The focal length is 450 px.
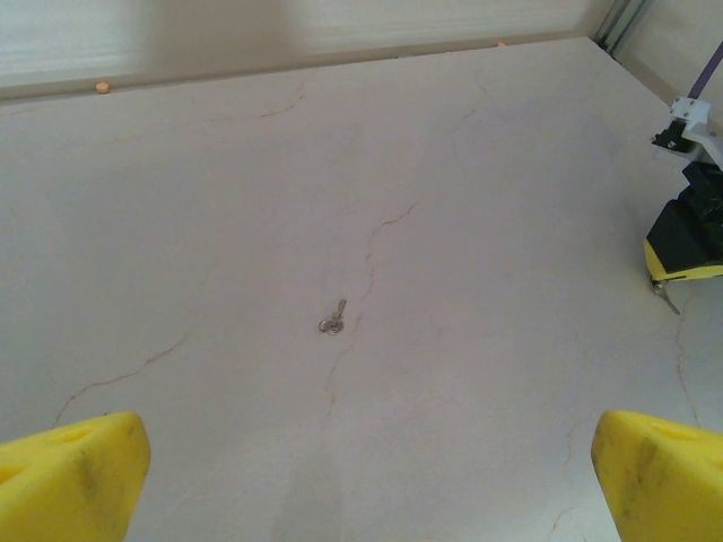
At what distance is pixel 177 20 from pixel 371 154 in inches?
8.88

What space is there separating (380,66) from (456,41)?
0.14 metres

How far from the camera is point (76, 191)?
353 millimetres

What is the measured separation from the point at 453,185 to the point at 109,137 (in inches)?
12.42

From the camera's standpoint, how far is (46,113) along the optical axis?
39.6cm

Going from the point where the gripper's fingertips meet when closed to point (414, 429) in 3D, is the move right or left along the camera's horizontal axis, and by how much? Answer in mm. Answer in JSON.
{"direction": "right", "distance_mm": 32}

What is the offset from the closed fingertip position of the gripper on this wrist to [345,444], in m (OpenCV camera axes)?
(-0.012, 0.073, 0.182)

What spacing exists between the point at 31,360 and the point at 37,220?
117 mm

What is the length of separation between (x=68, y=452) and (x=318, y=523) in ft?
0.69

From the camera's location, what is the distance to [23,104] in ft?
1.30

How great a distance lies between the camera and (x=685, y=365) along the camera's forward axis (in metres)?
0.35

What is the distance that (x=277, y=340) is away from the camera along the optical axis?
0.31 meters

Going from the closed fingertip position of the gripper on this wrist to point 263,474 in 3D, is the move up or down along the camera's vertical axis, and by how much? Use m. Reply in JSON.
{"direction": "down", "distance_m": 0.085}

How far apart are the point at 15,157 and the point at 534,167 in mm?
474

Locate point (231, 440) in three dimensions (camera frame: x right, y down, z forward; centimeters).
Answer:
(-7.9, 10.3, 26.7)

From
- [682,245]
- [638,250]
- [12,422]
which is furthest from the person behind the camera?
[638,250]

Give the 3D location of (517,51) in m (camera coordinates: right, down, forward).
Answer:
(0.208, -0.293, 0.590)

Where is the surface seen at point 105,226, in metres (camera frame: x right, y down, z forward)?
(-0.197, -0.034, 0.338)

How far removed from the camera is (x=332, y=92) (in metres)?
0.47

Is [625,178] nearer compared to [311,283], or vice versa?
[311,283]

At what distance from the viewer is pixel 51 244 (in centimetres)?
32.3

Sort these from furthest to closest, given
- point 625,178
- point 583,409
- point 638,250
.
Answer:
point 625,178 → point 638,250 → point 583,409

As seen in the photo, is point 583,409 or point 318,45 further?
point 318,45

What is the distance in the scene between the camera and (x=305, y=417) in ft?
0.92

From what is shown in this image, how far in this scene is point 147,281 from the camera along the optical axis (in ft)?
1.04

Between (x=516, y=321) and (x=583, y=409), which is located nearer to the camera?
(x=583, y=409)

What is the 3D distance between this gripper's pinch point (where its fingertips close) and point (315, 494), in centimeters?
19.2
